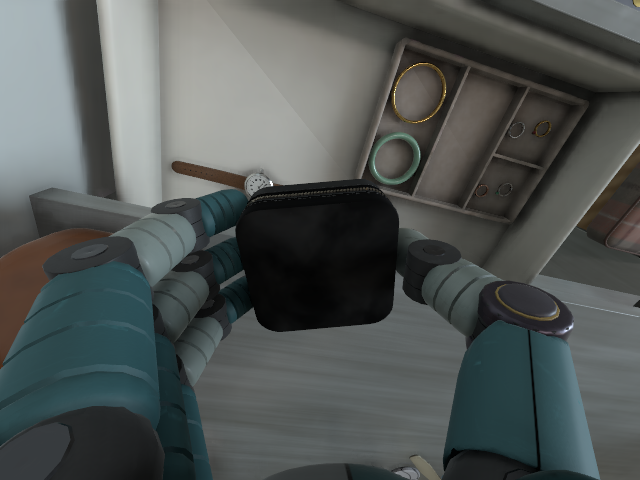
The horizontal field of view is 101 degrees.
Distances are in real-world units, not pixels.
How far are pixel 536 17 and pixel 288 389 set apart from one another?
49.2 cm

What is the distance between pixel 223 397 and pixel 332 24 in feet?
1.632

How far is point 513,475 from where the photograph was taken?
0.065 meters

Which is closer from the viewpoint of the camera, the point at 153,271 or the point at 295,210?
the point at 153,271

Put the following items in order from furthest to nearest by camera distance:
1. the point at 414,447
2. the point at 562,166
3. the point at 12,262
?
the point at 414,447
the point at 562,166
the point at 12,262

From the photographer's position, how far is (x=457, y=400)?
9.4cm

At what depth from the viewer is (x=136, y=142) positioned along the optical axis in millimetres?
290

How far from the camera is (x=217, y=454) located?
1.496 ft

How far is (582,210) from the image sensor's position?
0.325 m

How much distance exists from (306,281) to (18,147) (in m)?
0.262

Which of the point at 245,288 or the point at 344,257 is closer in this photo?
the point at 344,257

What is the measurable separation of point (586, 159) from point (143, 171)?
1.784ft

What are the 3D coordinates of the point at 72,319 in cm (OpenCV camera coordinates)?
(-6.4, 2.1, 6.9)

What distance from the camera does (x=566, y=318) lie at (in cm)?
10.9

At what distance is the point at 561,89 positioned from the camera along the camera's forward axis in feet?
1.090

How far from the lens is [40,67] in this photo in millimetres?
221

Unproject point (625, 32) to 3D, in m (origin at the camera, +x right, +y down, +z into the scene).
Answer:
(0.254, -0.172, 0.220)

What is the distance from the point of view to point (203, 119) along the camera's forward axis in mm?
330

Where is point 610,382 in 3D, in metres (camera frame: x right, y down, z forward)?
(0.446, 0.219, 0.406)

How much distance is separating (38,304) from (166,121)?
0.320m

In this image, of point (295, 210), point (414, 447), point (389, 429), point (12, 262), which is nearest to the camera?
point (295, 210)

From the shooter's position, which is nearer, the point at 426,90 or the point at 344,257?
the point at 344,257

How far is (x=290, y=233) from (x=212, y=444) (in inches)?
18.61
